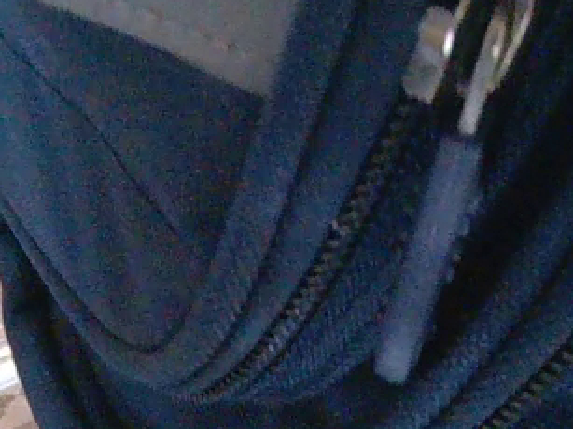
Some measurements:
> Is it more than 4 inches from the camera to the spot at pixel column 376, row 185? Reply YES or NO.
NO.
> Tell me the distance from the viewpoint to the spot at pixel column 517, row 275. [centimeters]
6.5 centimeters.
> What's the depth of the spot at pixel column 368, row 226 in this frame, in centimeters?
6.8 centimeters.
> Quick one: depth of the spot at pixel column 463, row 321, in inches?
2.8 inches.
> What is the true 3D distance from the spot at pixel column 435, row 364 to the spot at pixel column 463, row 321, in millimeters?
5 millimeters.
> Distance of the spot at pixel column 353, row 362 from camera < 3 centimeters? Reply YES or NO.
NO.
